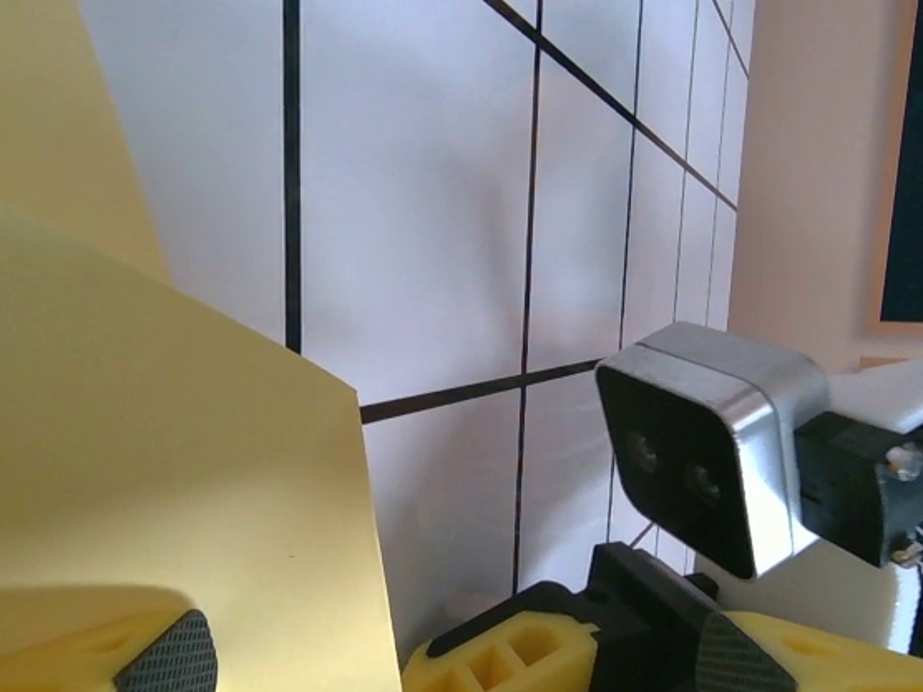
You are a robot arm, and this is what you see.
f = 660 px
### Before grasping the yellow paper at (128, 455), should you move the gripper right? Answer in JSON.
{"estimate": false}

